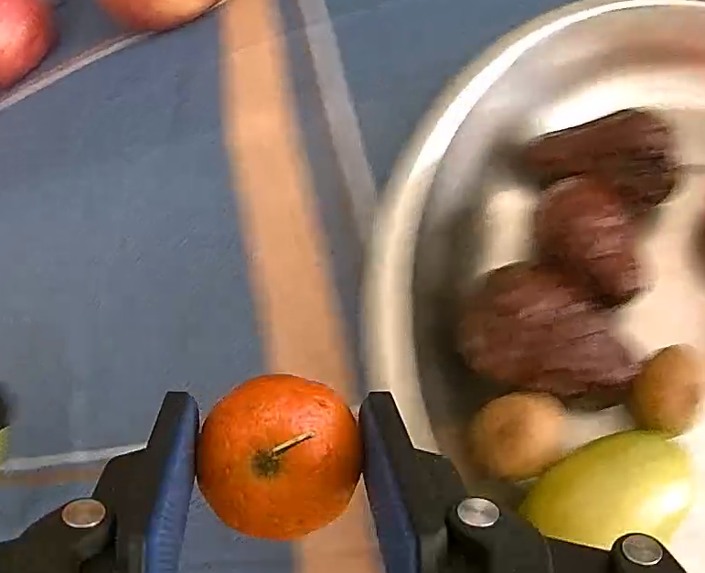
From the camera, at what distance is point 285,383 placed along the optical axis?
0.368 feet

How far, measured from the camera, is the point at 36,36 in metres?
0.273

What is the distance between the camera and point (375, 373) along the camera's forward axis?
5.81 inches

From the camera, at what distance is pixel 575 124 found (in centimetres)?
18.6

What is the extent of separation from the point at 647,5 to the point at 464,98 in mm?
87

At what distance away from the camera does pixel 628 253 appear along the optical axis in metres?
0.148

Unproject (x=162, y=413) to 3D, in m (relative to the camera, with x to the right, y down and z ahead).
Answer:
(-0.037, 0.025, 0.104)

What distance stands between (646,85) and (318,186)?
0.133 m

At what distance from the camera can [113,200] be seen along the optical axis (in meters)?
0.225

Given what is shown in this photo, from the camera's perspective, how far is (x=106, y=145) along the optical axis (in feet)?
0.782

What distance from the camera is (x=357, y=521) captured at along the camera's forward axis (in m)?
0.162

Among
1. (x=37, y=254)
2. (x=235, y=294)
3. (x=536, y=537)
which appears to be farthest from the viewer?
(x=37, y=254)

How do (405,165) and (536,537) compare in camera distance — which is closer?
(536,537)

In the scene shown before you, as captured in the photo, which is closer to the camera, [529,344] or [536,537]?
[536,537]

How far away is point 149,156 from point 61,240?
0.182 feet

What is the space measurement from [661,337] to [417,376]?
8.3 cm

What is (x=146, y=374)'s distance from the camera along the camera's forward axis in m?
0.195

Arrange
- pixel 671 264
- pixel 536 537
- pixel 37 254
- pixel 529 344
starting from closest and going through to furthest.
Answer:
pixel 536 537 < pixel 529 344 < pixel 671 264 < pixel 37 254

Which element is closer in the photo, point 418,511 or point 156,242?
point 418,511

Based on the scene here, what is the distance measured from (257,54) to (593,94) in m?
0.145

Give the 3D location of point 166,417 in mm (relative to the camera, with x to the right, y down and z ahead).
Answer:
(-35, 26, 103)

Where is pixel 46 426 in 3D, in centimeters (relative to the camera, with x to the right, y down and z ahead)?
(-12.2, 5.8, 19.7)

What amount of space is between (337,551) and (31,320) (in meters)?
0.162
